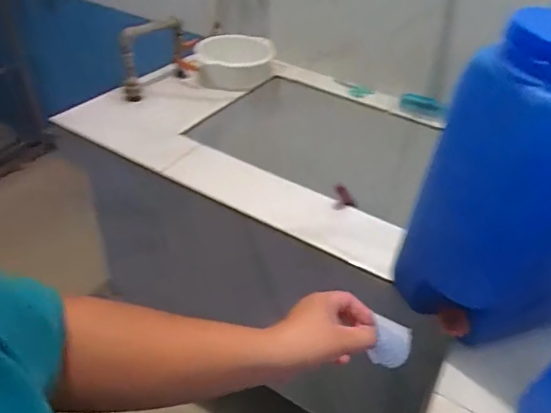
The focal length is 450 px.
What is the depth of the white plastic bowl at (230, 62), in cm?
125.3
